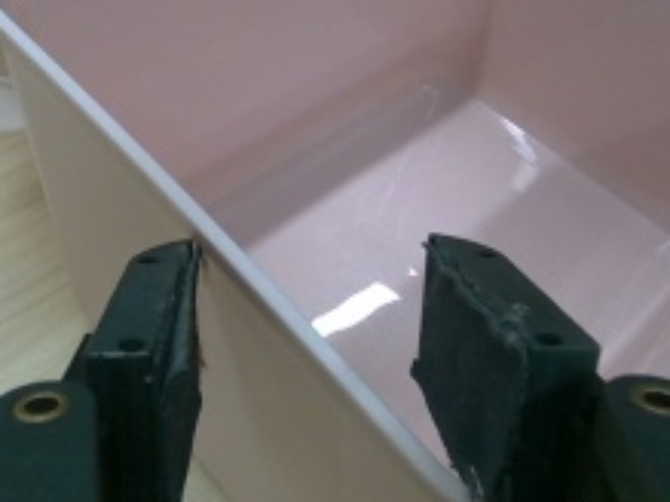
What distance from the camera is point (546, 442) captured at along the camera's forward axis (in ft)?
0.247

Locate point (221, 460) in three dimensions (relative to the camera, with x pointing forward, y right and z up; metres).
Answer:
(0.177, -0.031, -0.056)

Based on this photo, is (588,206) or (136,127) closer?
(136,127)

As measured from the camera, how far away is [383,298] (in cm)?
24.5

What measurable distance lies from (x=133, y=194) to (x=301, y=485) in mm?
63

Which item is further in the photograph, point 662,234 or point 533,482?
point 662,234

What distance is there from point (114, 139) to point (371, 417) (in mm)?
60

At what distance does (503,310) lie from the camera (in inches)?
3.17

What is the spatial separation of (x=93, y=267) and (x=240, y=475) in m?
0.069

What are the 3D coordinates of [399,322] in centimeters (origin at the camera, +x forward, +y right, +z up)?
(24.0, 2.2, -2.5)

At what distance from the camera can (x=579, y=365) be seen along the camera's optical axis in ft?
0.239

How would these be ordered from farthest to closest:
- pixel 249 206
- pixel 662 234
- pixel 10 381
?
pixel 662 234 > pixel 249 206 > pixel 10 381

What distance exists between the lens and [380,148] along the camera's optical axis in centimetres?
28.7

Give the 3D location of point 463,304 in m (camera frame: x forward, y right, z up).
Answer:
(0.087, 0.016, -0.007)

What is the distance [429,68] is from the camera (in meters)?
0.309

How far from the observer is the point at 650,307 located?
0.865 ft

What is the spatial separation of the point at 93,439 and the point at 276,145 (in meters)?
0.214

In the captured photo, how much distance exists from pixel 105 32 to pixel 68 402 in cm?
14.6

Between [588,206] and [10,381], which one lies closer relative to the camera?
[10,381]

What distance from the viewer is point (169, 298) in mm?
83

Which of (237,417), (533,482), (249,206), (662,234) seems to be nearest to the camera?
(533,482)

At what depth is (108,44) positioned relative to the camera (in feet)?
0.609

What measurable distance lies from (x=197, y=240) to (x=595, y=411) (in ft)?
0.184
